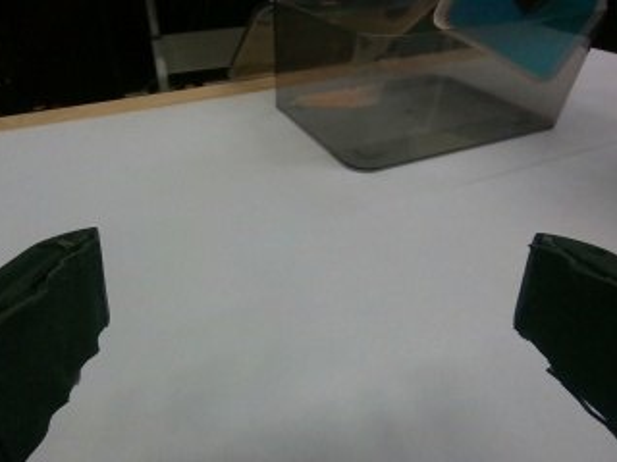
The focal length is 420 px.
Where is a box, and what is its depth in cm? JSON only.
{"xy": [417, 79], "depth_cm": 28.4}
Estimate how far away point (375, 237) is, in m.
0.257
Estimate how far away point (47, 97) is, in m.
1.655
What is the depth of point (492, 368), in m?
0.184
